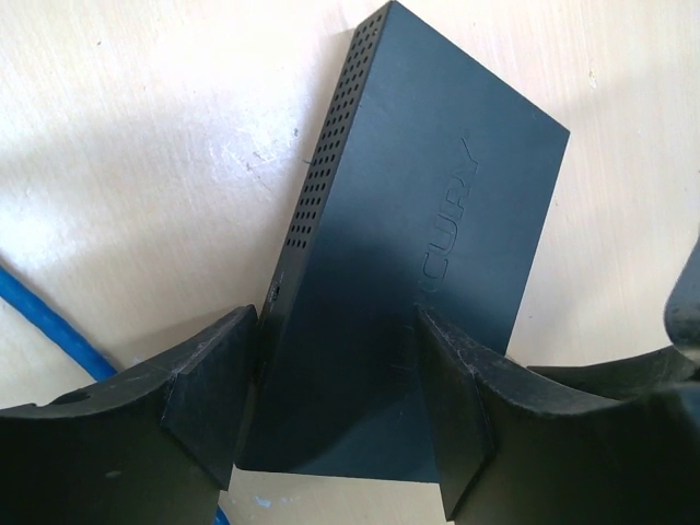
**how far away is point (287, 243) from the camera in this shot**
5.9 in.

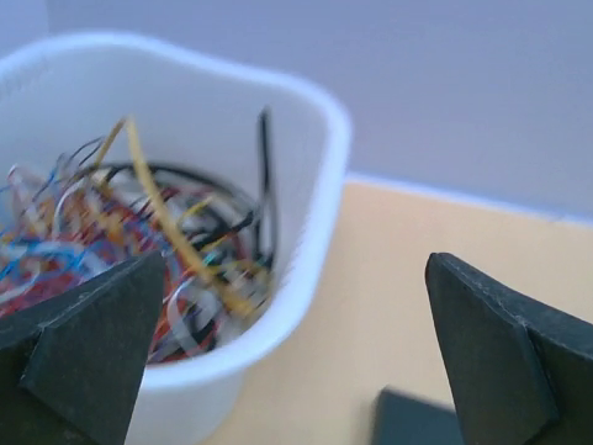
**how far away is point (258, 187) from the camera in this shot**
19.3 in.

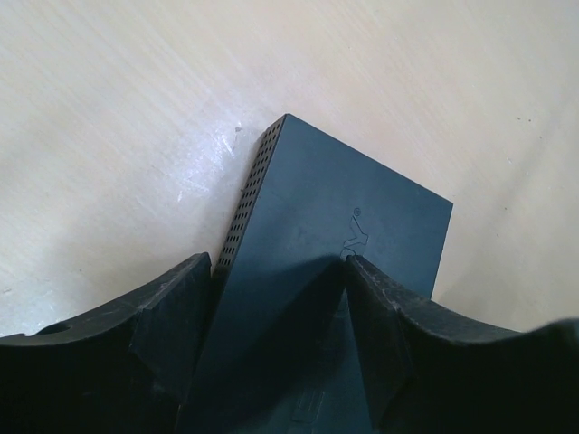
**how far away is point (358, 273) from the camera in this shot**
4.9 in.

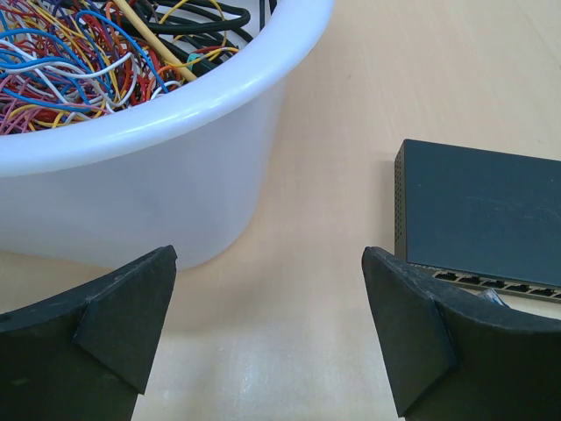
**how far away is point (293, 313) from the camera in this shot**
8.1 in.

